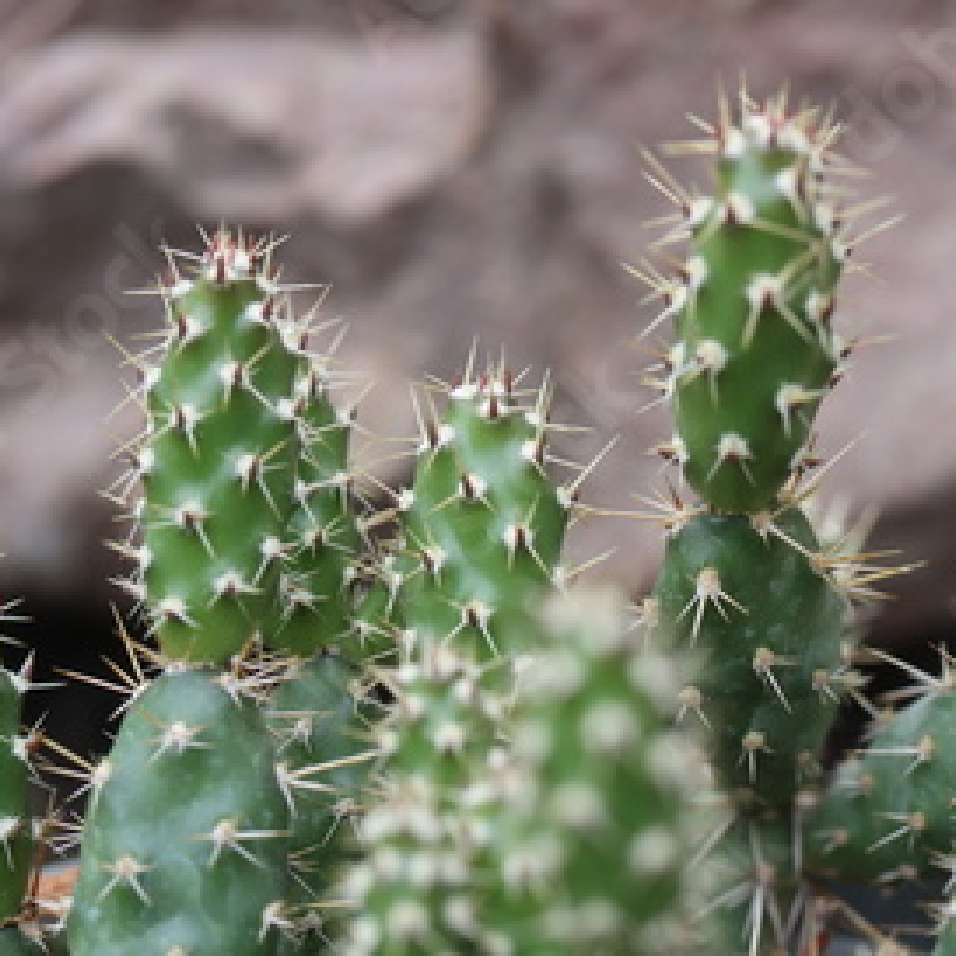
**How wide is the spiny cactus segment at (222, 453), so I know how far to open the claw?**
1.6 cm

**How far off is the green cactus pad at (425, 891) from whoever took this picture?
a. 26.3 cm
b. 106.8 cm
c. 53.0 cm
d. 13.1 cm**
a

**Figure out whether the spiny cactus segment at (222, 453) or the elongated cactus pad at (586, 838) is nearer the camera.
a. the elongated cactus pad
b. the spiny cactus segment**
a

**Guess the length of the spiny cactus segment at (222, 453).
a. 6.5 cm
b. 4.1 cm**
b

